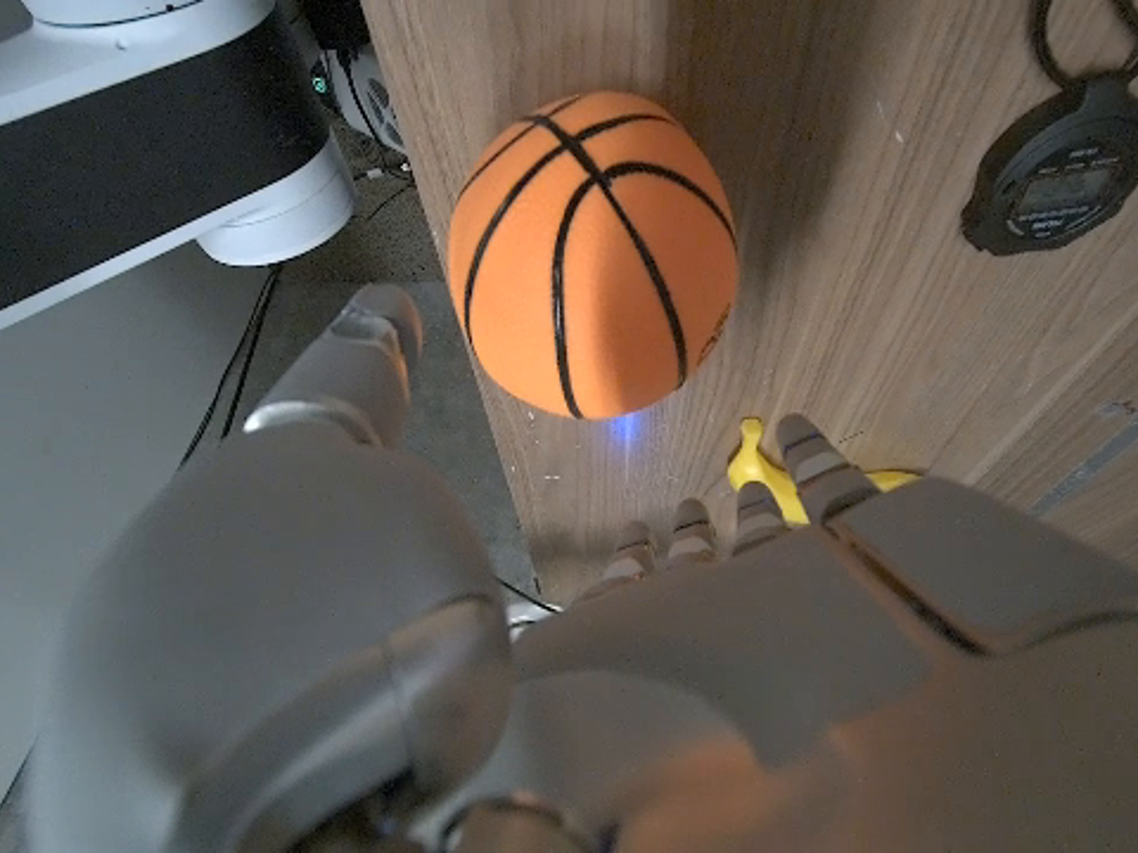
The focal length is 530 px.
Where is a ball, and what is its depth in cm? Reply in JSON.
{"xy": [593, 249], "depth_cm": 16.9}
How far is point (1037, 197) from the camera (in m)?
0.230
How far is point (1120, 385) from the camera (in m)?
0.340
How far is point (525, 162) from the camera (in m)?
0.172
